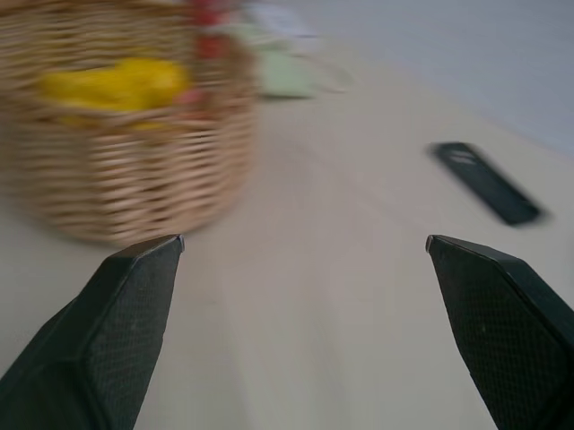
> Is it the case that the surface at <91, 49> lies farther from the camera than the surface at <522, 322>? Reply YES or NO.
YES
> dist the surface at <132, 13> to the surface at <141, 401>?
Approximately 355 millimeters.
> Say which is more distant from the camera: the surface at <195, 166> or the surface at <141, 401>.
The surface at <195, 166> is the farther one.
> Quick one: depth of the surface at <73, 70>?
Estimated at 322 millimeters.
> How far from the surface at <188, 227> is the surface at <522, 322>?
Looks like 227 millimeters.
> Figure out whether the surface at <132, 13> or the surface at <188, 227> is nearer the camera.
Pretty sure it's the surface at <188, 227>.
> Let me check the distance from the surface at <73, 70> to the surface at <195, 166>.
Around 191 millimeters.
